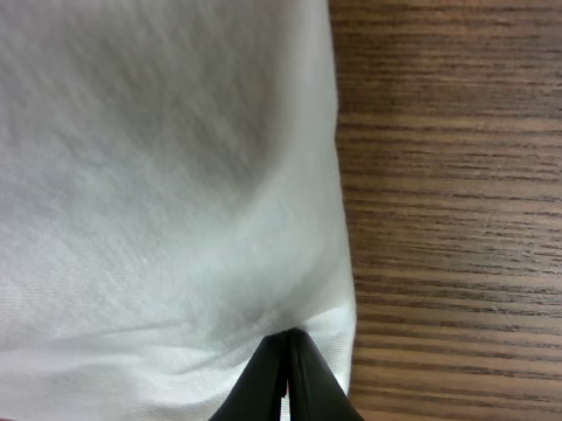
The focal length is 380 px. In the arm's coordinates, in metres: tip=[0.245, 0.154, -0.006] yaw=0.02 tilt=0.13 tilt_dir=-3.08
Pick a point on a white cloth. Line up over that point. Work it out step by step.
White cloth: at (132, 237)
Spot straight below the gripper: (288, 334)
Offset right in the image ≈ -0.038 m
Offset up in the image ≈ 0.026 m
Image right, in the arm's axes = (cos(yaw), sin(yaw)) = (cos(0.02), sin(0.02)) = (1.000, 0.020)
Image up, in the arm's axes = (-sin(yaw), cos(yaw)) = (-0.020, 1.000)
Move = offset right * image right + offset up * image up = -0.038 * (1.000, 0.020) + 0.026 * (-0.020, 1.000) = (-0.039, 0.025) m
New position = tip + move = (0.245, 0.154) + (-0.039, 0.025) = (0.206, 0.179) m
Length of the move = sqrt((-0.039)^2 + 0.025^2) = 0.046 m
Lined up already (within 0.02 m)? 0.046 >= 0.02, so no
